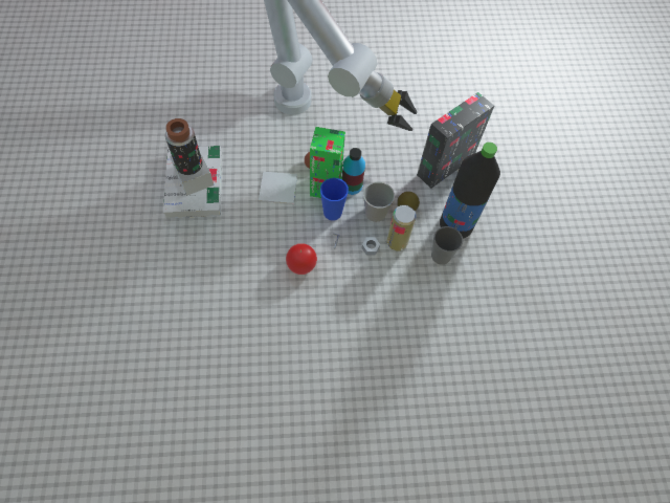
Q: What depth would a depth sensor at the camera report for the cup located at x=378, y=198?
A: The distance from the camera to the cup located at x=378, y=198 is 1.46 meters.
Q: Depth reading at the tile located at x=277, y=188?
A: The distance from the camera to the tile located at x=277, y=188 is 1.49 meters.
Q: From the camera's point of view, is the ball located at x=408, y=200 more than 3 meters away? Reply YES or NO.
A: NO
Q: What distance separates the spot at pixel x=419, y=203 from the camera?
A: The estimated depth of the spot at pixel x=419, y=203 from the camera is 1.45 meters.
